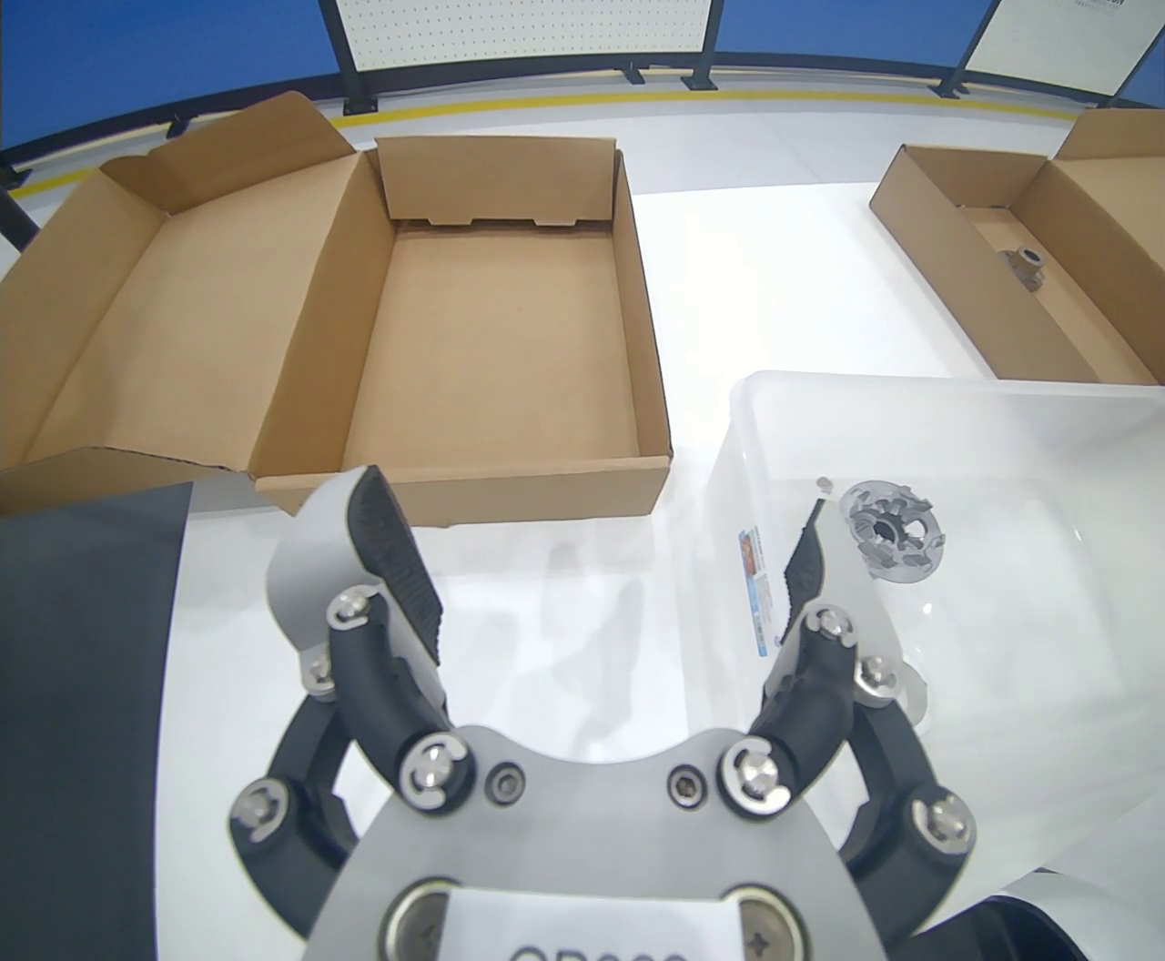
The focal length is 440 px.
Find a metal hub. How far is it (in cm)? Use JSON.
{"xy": [896, 531], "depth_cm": 23.0}
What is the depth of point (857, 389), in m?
0.226
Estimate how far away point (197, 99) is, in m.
1.261
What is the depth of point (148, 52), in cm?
109.9
